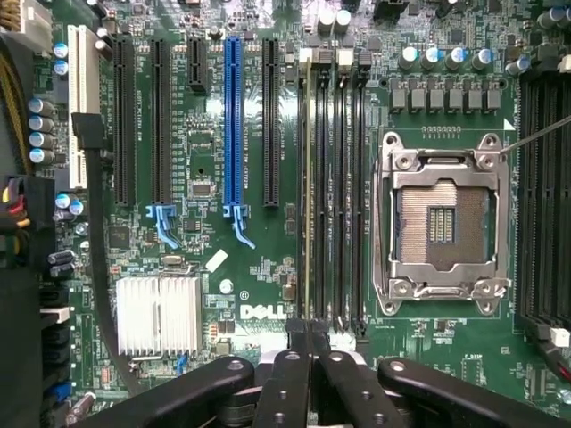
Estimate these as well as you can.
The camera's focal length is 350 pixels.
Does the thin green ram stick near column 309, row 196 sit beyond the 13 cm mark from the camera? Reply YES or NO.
YES.
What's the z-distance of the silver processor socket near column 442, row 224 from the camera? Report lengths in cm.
19.7
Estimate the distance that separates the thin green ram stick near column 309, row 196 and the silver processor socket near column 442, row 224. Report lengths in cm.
7.7
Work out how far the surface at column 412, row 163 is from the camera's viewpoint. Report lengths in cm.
19.3
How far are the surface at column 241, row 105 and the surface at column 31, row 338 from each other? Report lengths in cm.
16.0
